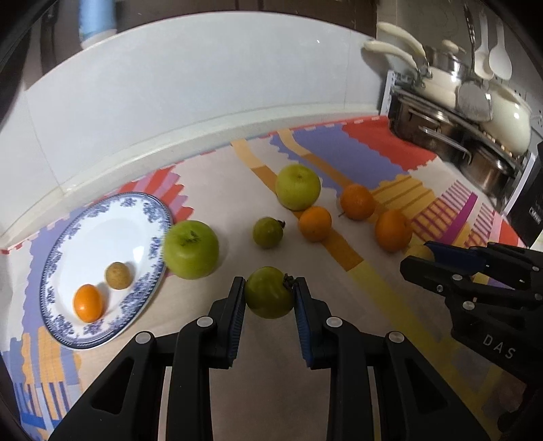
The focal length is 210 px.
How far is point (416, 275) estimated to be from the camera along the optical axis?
0.114m

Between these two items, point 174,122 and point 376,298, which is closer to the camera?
point 376,298

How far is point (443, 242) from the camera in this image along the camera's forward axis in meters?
0.195

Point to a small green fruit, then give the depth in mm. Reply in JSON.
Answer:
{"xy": [267, 231], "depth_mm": 185}

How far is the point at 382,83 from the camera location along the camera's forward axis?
382 mm

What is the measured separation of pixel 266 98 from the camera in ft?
1.016

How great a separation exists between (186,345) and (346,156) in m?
0.348

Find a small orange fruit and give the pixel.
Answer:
(87, 303)

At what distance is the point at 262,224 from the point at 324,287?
0.255 ft

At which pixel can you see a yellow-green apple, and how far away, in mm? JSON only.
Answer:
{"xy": [297, 186], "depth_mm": 200}

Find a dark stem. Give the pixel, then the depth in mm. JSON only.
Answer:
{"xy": [289, 281], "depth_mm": 109}

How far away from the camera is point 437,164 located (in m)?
0.329

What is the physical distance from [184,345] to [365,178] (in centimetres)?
30.1

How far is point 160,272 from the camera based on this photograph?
16.4 centimetres

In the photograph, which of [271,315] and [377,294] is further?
[377,294]

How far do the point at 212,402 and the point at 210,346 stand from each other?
88 mm

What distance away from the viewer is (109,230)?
0.210 m

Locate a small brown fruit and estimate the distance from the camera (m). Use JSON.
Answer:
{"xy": [117, 275], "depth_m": 0.150}

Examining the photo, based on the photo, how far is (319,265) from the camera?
18.3cm

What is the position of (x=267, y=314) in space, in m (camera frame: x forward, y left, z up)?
(0.105, 0.001, -0.045)

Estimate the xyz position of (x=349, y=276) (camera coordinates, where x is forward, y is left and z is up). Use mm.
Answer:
(174, -72, -42)

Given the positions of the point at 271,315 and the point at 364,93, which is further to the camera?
the point at 364,93

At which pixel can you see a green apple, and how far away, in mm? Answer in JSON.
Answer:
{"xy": [190, 249], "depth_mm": 147}
